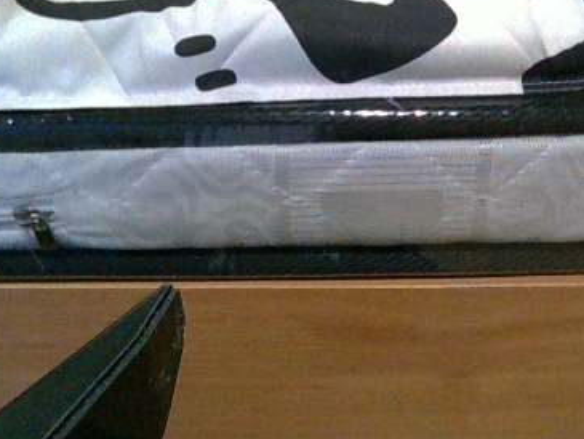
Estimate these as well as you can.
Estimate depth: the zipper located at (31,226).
Approximately 10.2 inches
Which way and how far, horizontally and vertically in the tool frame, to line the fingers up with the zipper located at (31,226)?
Left by 6.1 inches; down by 3.2 inches
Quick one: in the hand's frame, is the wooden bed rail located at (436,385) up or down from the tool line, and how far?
Down by 5.6 inches
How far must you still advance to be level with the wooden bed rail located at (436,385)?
Approximately 4.3 inches
